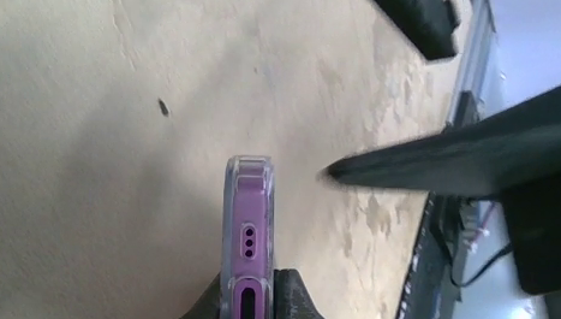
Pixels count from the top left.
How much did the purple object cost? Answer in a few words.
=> Can't tell from the photo.
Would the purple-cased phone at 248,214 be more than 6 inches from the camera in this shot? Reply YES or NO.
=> NO
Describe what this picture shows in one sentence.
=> A purple phone in a clear case is seen edge-on over a stained tan surface, with dark gripper fingers around it.
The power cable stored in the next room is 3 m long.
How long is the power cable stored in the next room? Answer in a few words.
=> 3 m long
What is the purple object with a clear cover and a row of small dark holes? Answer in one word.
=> Phone
